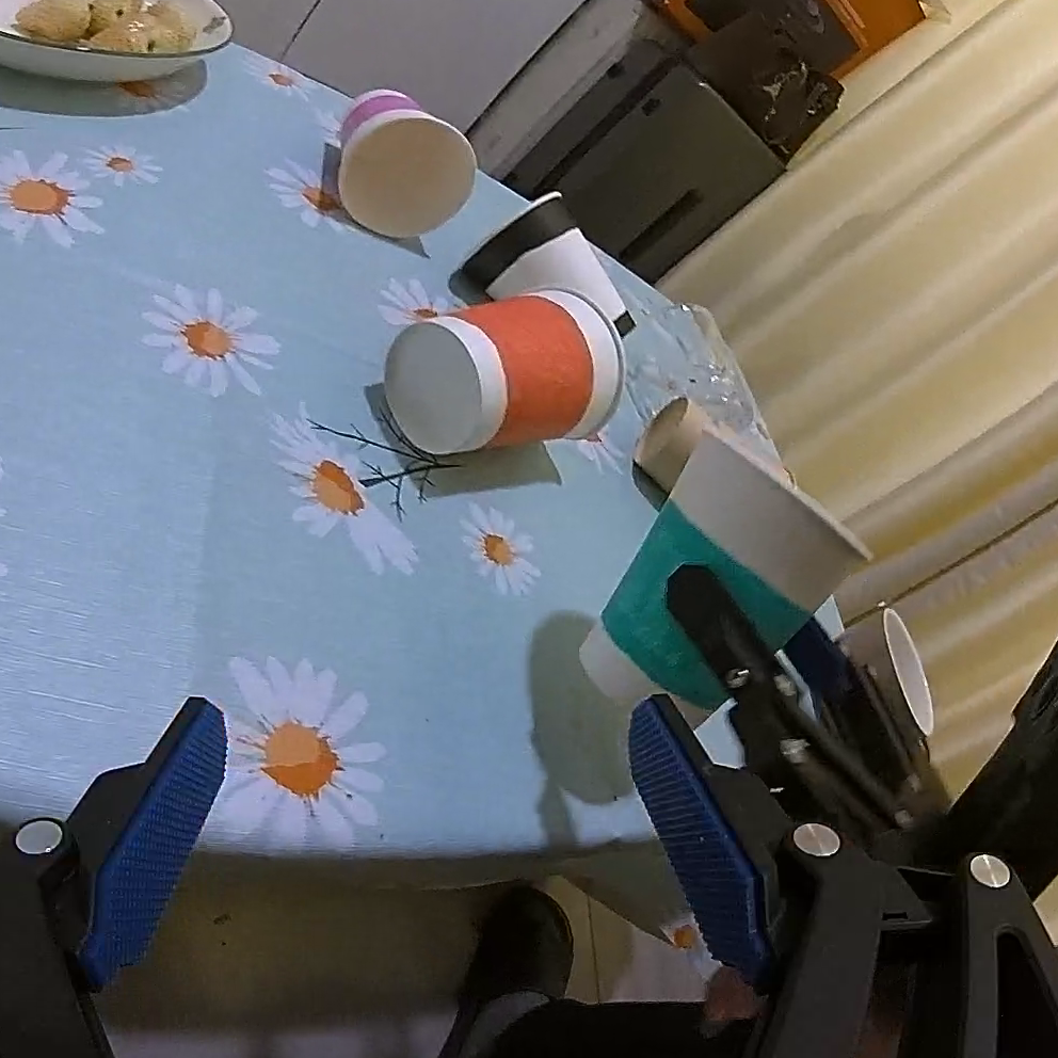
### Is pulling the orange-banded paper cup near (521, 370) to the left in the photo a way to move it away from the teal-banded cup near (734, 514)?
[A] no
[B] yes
[B] yes

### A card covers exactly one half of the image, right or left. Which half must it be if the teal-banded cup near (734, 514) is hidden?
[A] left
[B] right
[B] right

